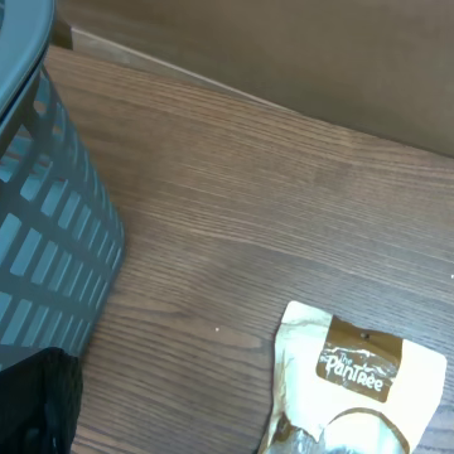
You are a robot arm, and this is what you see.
- Operator question: how far should I jog the arm left/right and up/down to center on the brown snack bag near [360, 378]?
- right 8 centimeters; down 20 centimeters
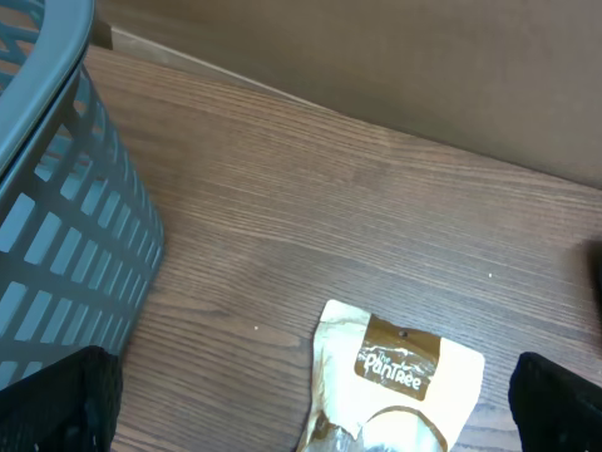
- Operator question: how far should I jog the arm left/right and up/down to center on the brown snack bag near [398, 377]?
- right 8 centimeters; down 20 centimeters
